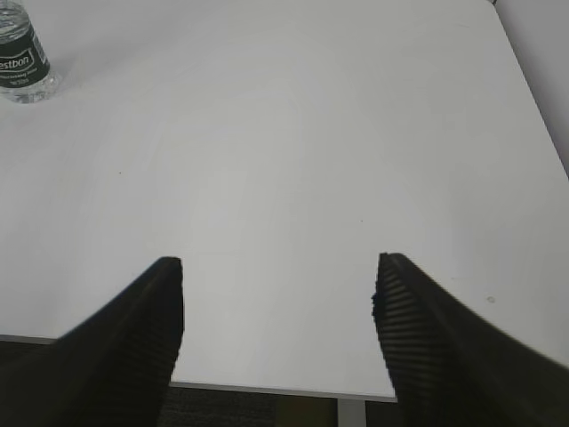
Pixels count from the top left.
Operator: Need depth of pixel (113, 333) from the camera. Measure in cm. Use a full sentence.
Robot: The distance from the camera to pixel (113, 333) is 8.1 centimeters.
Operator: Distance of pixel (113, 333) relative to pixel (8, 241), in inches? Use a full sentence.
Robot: Going straight from pixel (8, 241) to pixel (113, 333) covers 14.8 inches.
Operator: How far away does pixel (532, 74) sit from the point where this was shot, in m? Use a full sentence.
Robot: Looking through the camera, pixel (532, 74) is about 0.586 meters away.
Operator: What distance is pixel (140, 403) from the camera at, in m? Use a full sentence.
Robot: The distance from the camera to pixel (140, 403) is 0.089 meters.
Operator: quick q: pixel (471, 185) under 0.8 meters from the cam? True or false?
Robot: true
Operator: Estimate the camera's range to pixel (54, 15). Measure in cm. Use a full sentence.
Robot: Looking through the camera, pixel (54, 15) is about 58.3 centimeters away.
